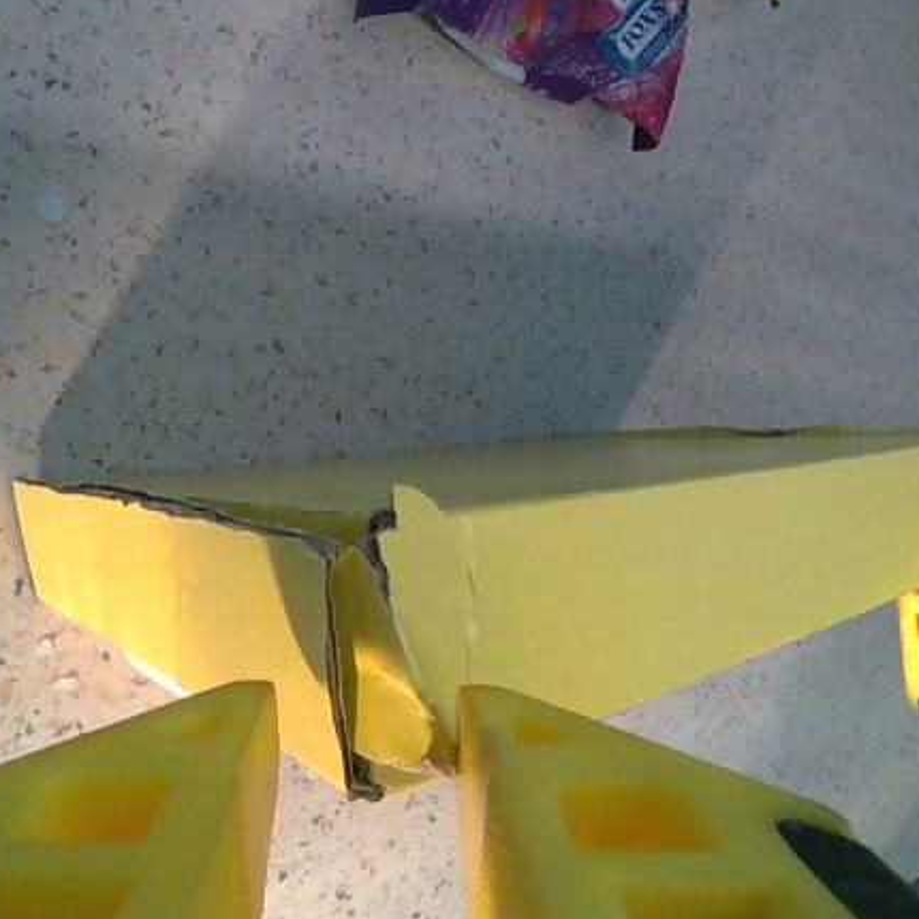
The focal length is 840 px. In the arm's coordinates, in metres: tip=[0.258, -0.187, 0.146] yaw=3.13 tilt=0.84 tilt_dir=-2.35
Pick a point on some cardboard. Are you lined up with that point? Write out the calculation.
Cardboard: pixel (588, 573)
Where the gripper would land if lowered straight down: (286, 701)
Gap right in the picture ≈ 0.044 m
Gap up in the picture ≈ 0.016 m
Picture right, in the arm's axes = (cos(yaw), sin(yaw)) = (cos(3.13), sin(3.13)) = (-1.000, 0.012)
Picture up, in the arm's axes = (-sin(yaw), cos(yaw)) = (-0.012, -1.000)
Move = gap right × picture right + gap up × picture up = 0.044 × (-1.000, 0.012) + 0.016 × (-0.012, -1.000) = (-0.044, -0.015) m
Target = tip + move = (0.258, -0.187) + (-0.044, -0.015) = (0.214, -0.202) m
Length of the move = √((-0.044)² + (-0.015)²) = 0.046 m
Lined up (within 0.02 m)? 0.046 ≥ 0.02, so no
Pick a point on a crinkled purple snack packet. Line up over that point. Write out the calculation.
Crinkled purple snack packet: pixel (569, 3)
Where the gripper would land if lowered straight down: (286, 701)
Gap right in the picture ≈ 0.173 m
Gap up in the picture ≈ 0.204 m
Picture right, in the arm's axes = (cos(yaw), sin(yaw)) = (cos(3.13), sin(3.13)) = (-1.000, 0.012)
Picture up, in the arm's axes = (-sin(yaw), cos(yaw)) = (-0.012, -1.000)
Move = gap right × picture right + gap up × picture up = 0.173 × (-1.000, 0.012) + 0.204 × (-0.012, -1.000) = (-0.175, -0.202) m
Target = tip + move = (0.258, -0.187) + (-0.175, -0.202) = (0.083, -0.389) m
Length of the move = √((-0.175)² + (-0.202)²) = 0.267 m
Lined up to begin with (within 0.02 m)? 0.267 ≥ 0.02, so no
